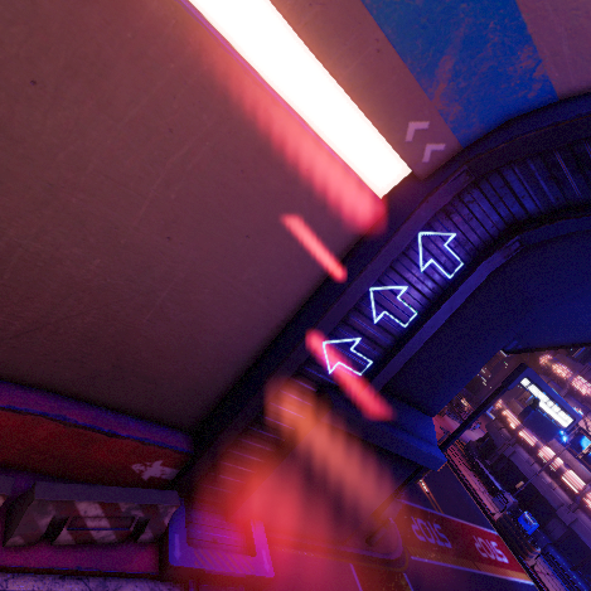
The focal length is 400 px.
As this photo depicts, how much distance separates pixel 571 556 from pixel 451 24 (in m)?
28.2

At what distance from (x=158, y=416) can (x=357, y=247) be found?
5309 mm

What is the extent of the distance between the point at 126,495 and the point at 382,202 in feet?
23.3

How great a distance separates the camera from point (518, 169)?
674cm

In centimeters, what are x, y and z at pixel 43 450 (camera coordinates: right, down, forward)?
(-434, 270, 736)

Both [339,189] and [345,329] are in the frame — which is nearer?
[339,189]

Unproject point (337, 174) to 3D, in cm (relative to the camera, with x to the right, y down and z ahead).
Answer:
(75, -211, 703)

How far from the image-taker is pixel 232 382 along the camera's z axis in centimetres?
866

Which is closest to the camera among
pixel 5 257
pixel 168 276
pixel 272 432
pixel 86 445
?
pixel 5 257

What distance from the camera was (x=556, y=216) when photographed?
7197mm

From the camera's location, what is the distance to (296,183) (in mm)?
6955

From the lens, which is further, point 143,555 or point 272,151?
point 143,555

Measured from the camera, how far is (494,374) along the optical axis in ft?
185

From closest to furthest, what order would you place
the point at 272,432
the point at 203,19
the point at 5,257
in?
1. the point at 203,19
2. the point at 5,257
3. the point at 272,432

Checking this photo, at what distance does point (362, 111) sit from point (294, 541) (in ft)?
32.7

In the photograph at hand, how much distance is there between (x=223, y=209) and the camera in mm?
6819

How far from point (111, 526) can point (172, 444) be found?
1.67m

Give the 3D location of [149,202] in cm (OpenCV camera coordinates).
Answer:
(-220, -142, 639)

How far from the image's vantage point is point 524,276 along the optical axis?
874 centimetres

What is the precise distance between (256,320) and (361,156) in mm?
3705

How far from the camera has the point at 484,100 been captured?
20.1 ft

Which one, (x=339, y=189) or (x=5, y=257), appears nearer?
(x=5, y=257)

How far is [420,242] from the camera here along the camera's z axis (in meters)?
7.60
